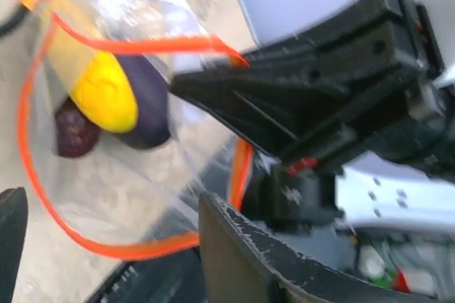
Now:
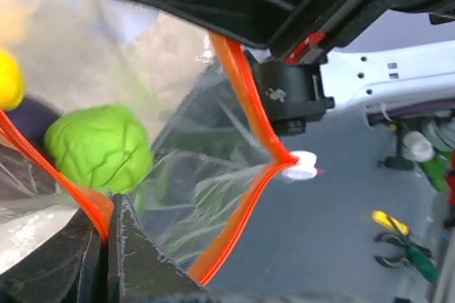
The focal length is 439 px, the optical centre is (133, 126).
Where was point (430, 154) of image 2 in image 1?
[380, 272]
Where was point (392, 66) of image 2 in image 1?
[401, 193]
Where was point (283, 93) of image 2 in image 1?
[299, 196]
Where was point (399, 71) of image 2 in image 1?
[407, 200]
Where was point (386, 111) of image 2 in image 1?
[353, 225]
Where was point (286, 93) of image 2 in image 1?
[302, 197]
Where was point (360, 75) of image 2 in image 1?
[371, 195]
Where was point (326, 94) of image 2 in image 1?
[338, 205]
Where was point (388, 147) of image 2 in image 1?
[348, 258]
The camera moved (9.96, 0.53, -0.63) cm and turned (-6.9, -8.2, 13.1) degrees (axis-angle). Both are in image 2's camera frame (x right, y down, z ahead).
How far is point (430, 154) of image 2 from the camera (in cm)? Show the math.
In image 1: (380, 272)
Lens distortion: small
With the camera's turn undone = (380, 272) rotated by (6.9, 8.2, -13.1) degrees = (486, 157)
Shift in x = 486 - 430 = 56 px
Pixels from centre = 486 - 133 = 353 px
Depth = (focal length · move right - pixels from centre · move ahead) / shift = (439 · 9.96 - 353 · (-0.63)) / 56 = (4372.44 - (-222.39)) / 56 = 4594.83 / 56 = 82.1 cm
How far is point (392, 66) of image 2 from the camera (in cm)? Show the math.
In image 1: (401, 193)
Lens distortion: small
With the camera's turn undone = (401, 193) rotated by (6.9, 8.2, -13.1) degrees = (498, 68)
Shift in x = 498 - 392 = 106 px
Pixels from centre = 498 - 133 = 365 px
Depth = (focal length · move right - pixels from centre · move ahead) / shift = (439 · 9.96 - 365 · (-0.63)) / 106 = (4372.44 - (-229.95)) / 106 = 4602.39 / 106 = 43.4 cm
